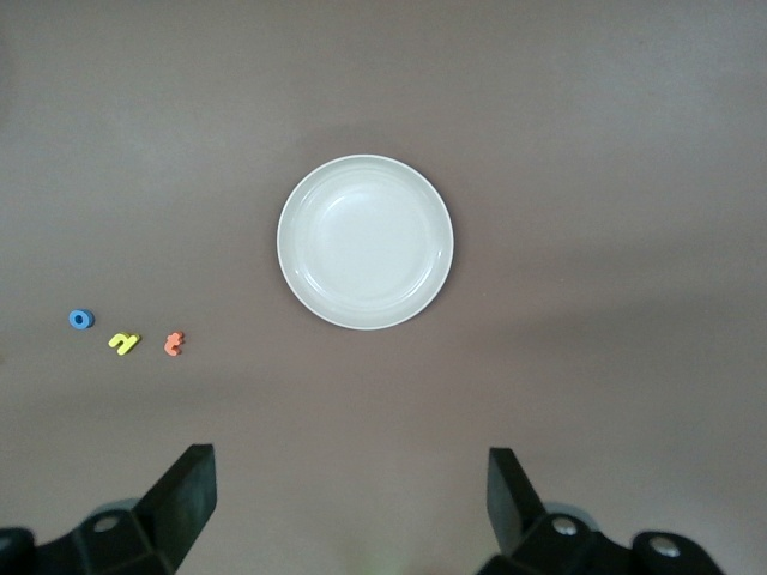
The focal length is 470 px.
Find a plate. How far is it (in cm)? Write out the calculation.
Location: (366, 230)
Edges: (277, 241), (452, 241)
Size in pixels = 452 - 277 = 175 px
Actual size ≈ 19.7 cm
Depth = focal length * actual size / size in pixels = 470 * 19.7 / 175 = 52.9 cm
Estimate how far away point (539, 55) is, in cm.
49.0
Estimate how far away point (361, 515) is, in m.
0.631
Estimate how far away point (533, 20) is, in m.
0.483
